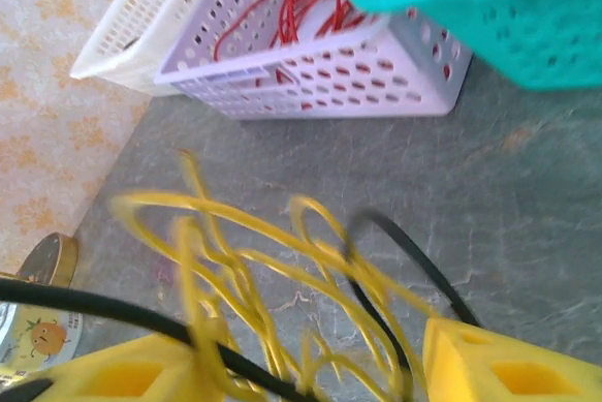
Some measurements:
### 10 centimetres forward along the gripper axis — would that still leave it short of the lilac basket at (343, 81)?
Yes

### Looking at this wrist-camera photo, should the end effector go up or down to be pointed right at the lilac basket at (343, 81)? Tell me briefly.
Up, in the image.

